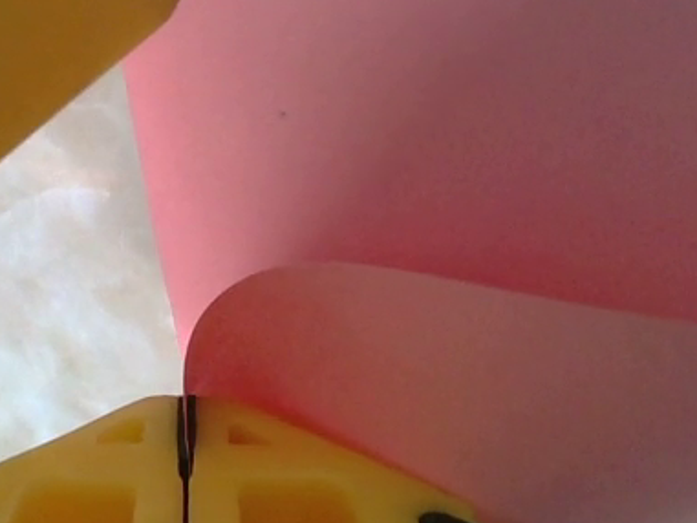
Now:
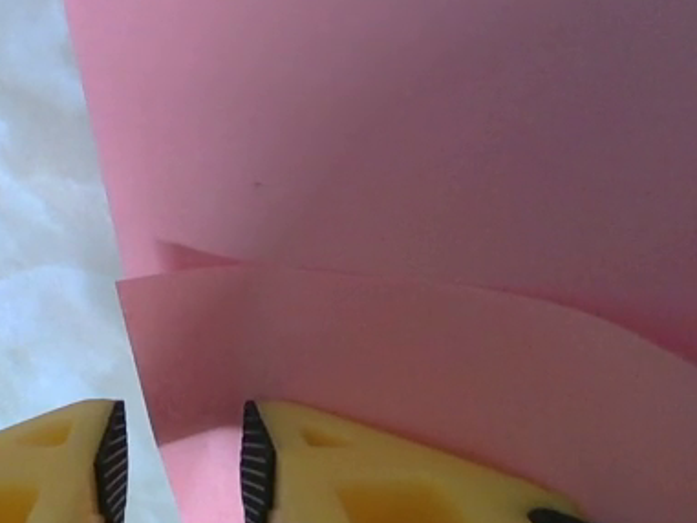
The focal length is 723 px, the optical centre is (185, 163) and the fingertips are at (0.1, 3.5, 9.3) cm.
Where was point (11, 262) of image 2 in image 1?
[16, 191]
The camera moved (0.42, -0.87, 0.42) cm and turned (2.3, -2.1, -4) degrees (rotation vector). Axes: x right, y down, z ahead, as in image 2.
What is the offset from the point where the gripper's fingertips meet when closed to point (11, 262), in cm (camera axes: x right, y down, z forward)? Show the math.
Match in image 1: (16, 191)
Lens distortion: small
Corrected for the turn = (16, 191) rotated by (-2.3, 2.1, 4) degrees = (41, 209)
Parallax in y = 209 − 262 = -53 px
Pixels from centre = 209 − 163 = 46 px
Depth = (focal length × move down − pixels from centre × move ahead) / parallax = (723 × (-0.87) − 46 × 0.42) / (-53) = (-629.01 − 19.32) / (-53) = -648.33 / (-53) = 12.2 cm
Right of the camera = (x − centre x) × depth / focal length = (11 − 185) × 12.2 / 723 = -2.9 cm
Down from the camera = (y − centre y) × depth / focal length = (262 − 163) × 12.2 / 723 = 1.7 cm
From the fingertips = (right, down, depth) − fingertips = (-2.9, 1.7, 12.2) − (0.1, 3.5, 9.3) = (-3.0, -1.8, 2.9) cm
Is that point where the fingertips would close? no
